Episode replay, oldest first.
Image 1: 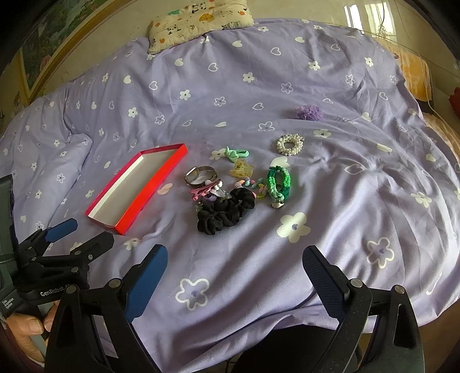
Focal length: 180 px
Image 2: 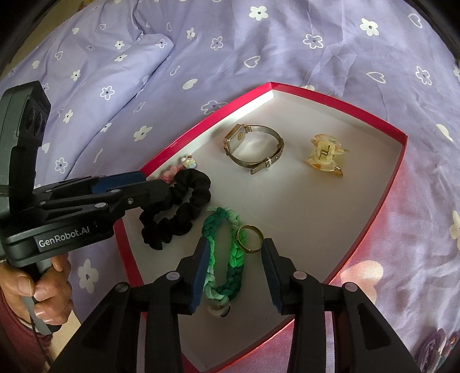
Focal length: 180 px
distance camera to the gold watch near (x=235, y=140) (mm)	194
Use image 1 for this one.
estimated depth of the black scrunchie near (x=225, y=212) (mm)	236
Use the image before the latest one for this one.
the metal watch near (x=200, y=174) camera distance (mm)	365
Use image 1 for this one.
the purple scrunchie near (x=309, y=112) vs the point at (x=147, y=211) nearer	point at (x=147, y=211)
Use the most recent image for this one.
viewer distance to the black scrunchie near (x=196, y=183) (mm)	168
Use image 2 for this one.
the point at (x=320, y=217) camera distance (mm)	129
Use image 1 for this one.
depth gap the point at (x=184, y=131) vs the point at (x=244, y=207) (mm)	297
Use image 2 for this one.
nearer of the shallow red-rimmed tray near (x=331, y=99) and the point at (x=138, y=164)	shallow red-rimmed tray near (x=331, y=99)
